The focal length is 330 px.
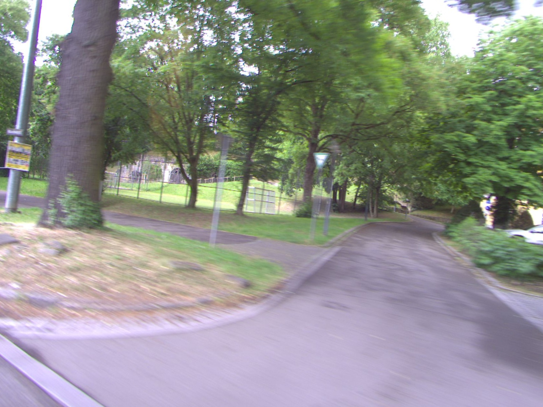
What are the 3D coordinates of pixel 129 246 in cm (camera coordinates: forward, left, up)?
(612, 258, -74)

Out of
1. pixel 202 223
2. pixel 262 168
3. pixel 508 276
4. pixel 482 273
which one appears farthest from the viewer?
pixel 262 168

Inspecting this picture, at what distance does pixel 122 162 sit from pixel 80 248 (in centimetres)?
2125

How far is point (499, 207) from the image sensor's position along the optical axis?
23.6 metres

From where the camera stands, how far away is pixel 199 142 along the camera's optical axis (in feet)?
63.8

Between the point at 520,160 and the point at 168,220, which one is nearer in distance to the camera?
the point at 168,220

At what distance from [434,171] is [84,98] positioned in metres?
28.6

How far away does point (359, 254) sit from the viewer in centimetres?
1053

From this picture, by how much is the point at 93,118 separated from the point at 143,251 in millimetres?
2551

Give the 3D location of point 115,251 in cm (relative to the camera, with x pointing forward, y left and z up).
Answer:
(567, 261, -78)

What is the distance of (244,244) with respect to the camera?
10.2 meters

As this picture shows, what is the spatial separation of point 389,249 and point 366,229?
783cm

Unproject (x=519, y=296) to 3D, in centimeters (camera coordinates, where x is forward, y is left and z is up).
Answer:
(753, -573, -207)

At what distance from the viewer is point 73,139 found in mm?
6196

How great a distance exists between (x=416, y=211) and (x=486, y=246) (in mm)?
40300

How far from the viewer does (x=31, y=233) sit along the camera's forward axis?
235 inches

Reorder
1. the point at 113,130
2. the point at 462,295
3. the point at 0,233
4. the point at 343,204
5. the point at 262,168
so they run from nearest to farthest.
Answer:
the point at 0,233, the point at 462,295, the point at 262,168, the point at 113,130, the point at 343,204

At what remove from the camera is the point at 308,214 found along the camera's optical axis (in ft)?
77.1

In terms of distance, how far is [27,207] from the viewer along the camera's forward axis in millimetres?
14651

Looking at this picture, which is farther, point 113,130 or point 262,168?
point 113,130

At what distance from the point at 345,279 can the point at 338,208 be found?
3615cm

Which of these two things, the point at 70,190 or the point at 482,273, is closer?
the point at 70,190

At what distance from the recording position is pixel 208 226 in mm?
14242
